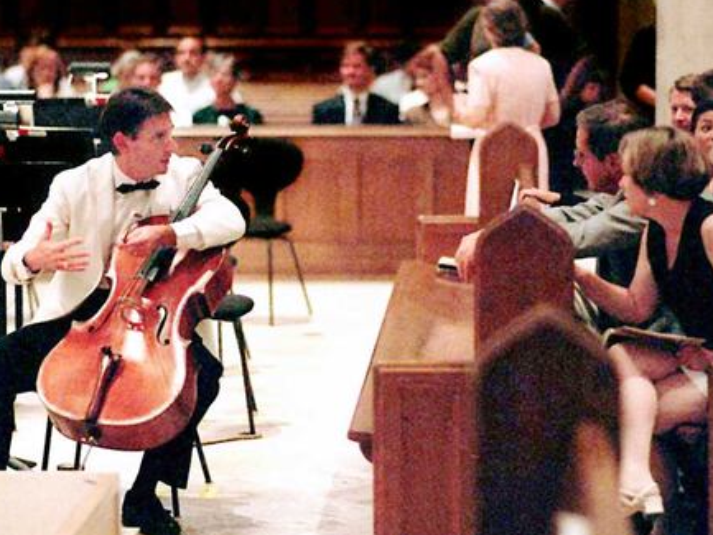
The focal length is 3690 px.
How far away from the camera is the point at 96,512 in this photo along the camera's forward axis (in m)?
6.29

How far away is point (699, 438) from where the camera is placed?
8566 millimetres

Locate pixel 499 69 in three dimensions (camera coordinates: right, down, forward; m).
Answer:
(0.66, -0.91, 16.92)

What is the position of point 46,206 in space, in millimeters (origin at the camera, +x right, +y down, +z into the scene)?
(-876, -172, 10459)

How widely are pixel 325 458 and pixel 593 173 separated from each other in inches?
93.6

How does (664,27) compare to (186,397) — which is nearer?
(186,397)

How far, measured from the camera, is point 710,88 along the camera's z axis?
1172 cm

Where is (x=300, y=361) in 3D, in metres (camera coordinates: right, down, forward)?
(-0.24, 0.41, 16.14)

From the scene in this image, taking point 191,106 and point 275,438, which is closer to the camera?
point 275,438

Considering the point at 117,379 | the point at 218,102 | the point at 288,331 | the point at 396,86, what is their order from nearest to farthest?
the point at 117,379 → the point at 288,331 → the point at 218,102 → the point at 396,86

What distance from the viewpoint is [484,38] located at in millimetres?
17853

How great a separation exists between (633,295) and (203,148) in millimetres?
1931

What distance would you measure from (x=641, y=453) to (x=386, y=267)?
45.0 feet

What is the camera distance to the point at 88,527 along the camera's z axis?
6.14m

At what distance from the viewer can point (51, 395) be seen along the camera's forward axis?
954 centimetres

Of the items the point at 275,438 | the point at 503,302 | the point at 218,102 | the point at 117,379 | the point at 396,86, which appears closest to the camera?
the point at 503,302

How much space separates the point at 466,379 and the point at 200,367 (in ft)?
7.31

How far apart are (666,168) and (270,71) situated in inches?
894

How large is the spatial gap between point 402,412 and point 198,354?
2236 mm

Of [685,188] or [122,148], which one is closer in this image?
[685,188]

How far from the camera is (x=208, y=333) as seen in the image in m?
10.8

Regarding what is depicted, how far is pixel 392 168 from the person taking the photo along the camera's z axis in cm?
2173

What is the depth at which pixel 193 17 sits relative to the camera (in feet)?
102
